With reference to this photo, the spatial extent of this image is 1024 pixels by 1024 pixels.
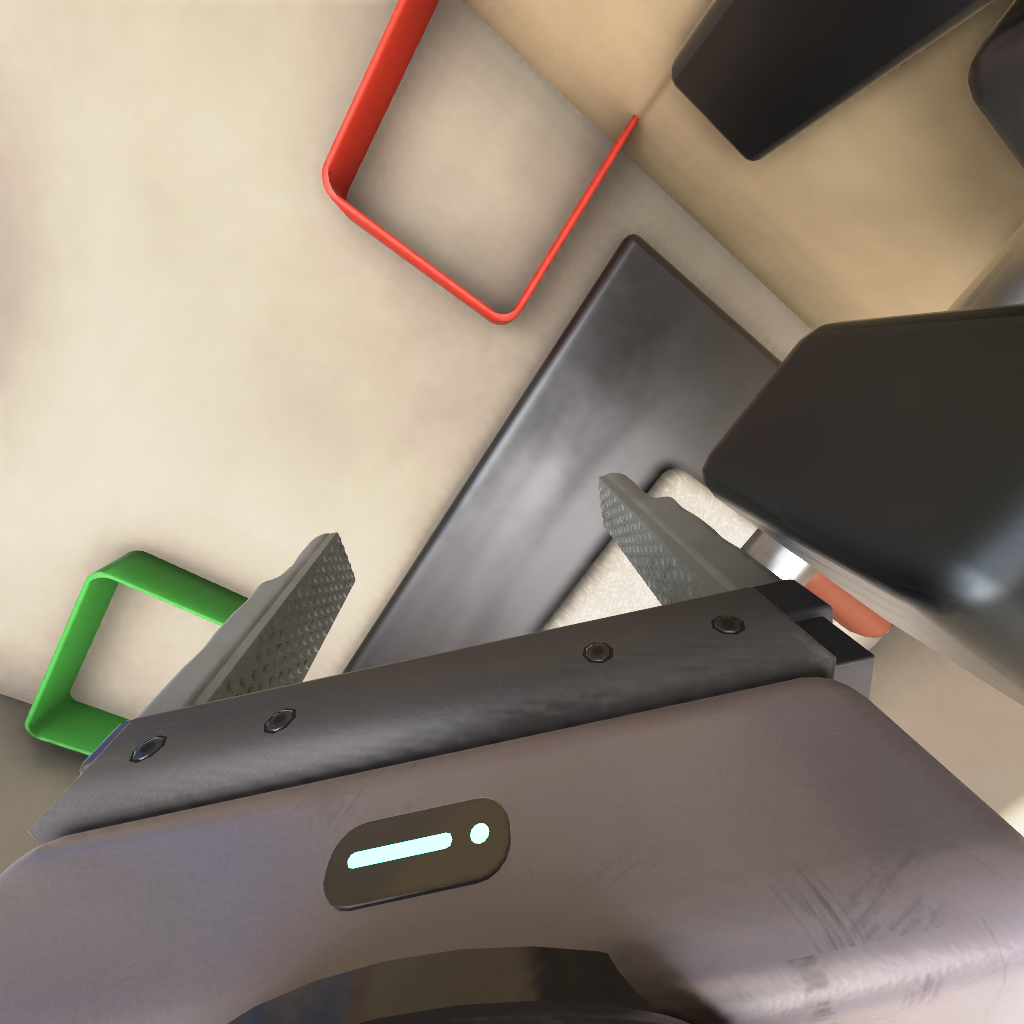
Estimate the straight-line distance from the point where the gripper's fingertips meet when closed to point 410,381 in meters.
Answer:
0.103

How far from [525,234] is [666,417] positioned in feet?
0.399

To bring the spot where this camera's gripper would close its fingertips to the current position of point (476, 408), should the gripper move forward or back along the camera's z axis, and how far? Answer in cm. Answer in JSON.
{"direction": "forward", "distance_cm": 6.0}

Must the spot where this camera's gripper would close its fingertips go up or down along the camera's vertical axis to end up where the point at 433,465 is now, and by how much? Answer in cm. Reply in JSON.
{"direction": "up", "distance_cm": 3.5}

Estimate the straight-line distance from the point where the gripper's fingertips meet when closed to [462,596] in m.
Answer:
0.098

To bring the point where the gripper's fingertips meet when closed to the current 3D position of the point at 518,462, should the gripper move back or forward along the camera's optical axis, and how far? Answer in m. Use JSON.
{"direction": "forward", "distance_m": 0.060}

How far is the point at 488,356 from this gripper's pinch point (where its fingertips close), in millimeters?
106

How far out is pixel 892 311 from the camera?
0.634 feet

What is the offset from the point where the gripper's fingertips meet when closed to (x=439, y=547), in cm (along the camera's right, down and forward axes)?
(-2.7, 1.4, 7.3)

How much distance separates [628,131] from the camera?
18.5 cm

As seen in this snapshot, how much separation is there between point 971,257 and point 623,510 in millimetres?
145

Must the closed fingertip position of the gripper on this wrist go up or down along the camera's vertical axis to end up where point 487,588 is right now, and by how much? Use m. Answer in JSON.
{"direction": "down", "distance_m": 0.041}

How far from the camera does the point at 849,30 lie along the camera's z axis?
0.336 ft

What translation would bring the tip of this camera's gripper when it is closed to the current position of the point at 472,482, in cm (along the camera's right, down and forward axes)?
(-0.7, -2.4, 6.2)

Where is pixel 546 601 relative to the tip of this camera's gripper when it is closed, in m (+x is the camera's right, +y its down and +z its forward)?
(0.038, 0.050, 0.092)

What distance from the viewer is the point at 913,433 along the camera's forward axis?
2.69 inches

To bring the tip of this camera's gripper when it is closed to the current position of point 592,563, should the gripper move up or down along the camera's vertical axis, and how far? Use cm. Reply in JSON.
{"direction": "down", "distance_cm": 2.4}

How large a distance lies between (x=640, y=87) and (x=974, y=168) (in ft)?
0.381

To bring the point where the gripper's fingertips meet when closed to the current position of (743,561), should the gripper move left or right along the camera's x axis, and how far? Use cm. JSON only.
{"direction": "right", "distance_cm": 7.0}

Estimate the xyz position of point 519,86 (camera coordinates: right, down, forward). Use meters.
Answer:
(0.003, -0.196, 0.198)
